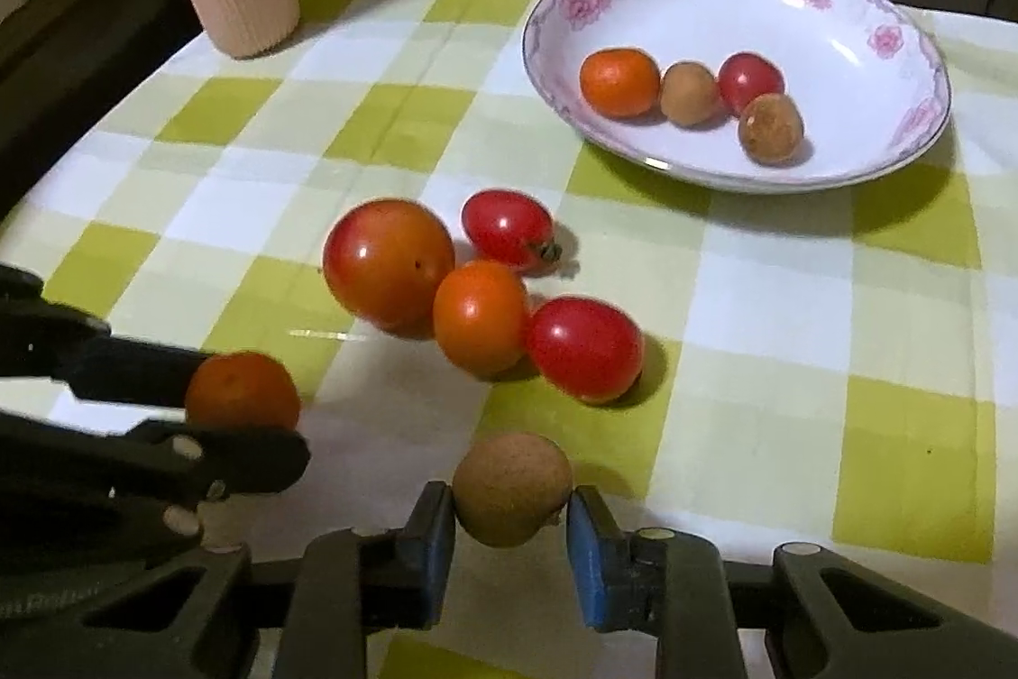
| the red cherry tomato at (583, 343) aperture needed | 1.4 inches |
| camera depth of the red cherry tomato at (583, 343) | 7.5 inches |
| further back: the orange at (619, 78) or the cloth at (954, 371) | the orange |
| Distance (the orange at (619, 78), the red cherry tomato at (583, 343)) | 4.7 inches |
